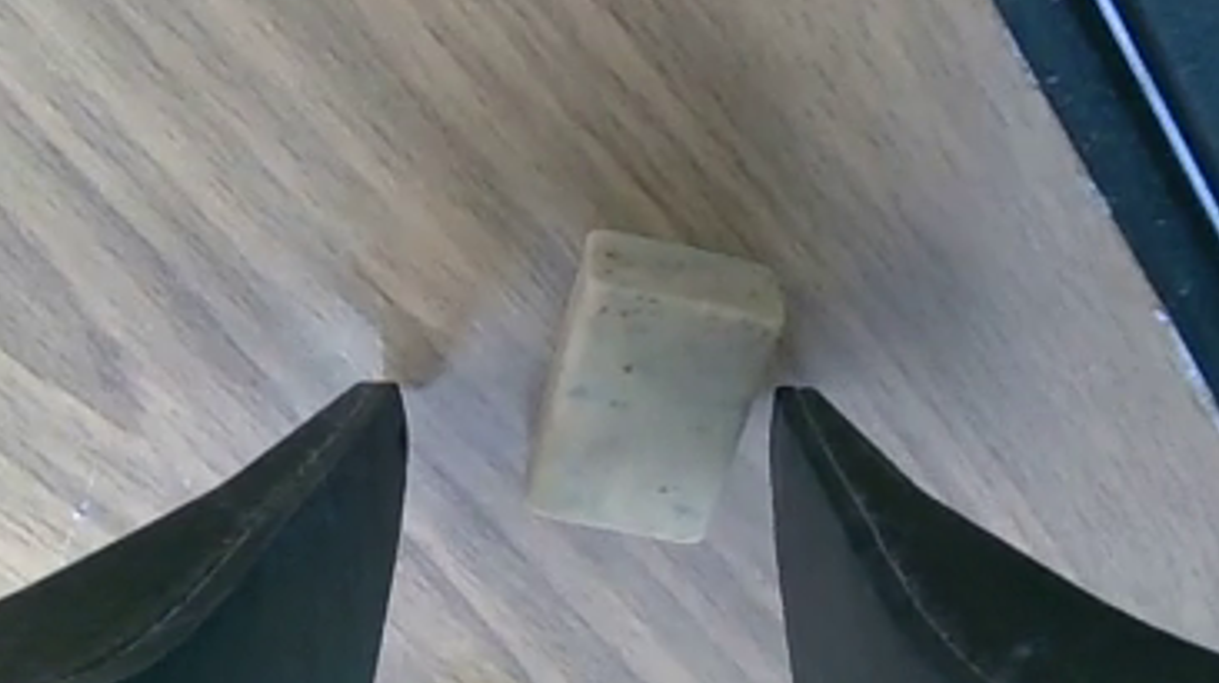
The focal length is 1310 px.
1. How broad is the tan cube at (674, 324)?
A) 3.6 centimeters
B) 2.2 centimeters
B) 2.2 centimeters
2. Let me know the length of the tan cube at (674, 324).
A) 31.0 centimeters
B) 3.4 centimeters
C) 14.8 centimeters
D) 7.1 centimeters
B) 3.4 centimeters
